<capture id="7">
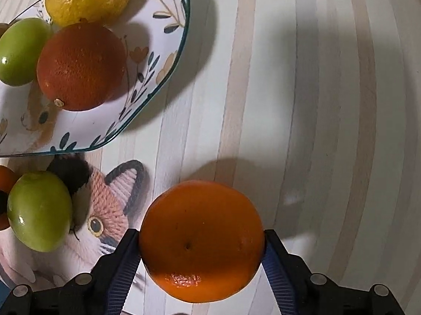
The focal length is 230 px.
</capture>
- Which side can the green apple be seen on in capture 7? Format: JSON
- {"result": "left"}
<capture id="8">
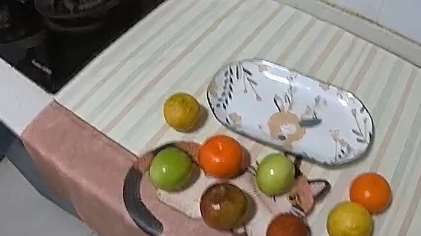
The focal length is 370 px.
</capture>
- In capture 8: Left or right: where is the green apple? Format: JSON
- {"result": "right"}
